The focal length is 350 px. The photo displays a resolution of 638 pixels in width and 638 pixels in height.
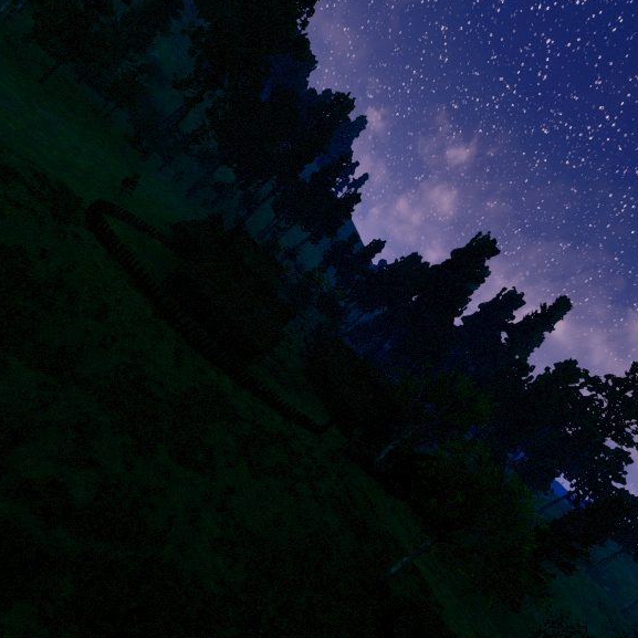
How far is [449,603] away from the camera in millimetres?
32481

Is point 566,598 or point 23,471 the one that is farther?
point 566,598

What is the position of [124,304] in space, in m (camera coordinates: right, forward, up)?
(-12.19, 21.56, 0.90)

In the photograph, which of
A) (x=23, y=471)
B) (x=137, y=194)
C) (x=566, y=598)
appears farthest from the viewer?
(x=566, y=598)

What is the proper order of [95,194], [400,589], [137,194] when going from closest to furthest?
[400,589] < [95,194] < [137,194]

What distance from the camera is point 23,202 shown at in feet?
66.5

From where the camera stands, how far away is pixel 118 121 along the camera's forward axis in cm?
6231

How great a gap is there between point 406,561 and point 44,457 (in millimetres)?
19291

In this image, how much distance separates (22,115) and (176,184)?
39631 millimetres

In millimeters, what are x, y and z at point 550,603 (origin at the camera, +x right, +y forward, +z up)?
(46217, 74038, -57115)

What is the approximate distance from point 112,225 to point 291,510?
3171 cm

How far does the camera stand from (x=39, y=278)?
17.7 m

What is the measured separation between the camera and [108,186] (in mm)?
41909

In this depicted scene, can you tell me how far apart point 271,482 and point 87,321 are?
1448 cm

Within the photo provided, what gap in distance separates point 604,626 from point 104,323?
115 meters

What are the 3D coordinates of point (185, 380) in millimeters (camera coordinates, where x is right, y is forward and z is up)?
(-8797, 22805, -4032)

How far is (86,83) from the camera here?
63.4 meters

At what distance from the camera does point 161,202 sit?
185ft

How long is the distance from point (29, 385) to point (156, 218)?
41.2 meters

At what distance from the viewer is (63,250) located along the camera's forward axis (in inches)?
801

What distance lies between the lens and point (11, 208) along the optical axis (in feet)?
62.9

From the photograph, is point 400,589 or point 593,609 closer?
point 400,589

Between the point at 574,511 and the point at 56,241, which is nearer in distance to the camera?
the point at 56,241
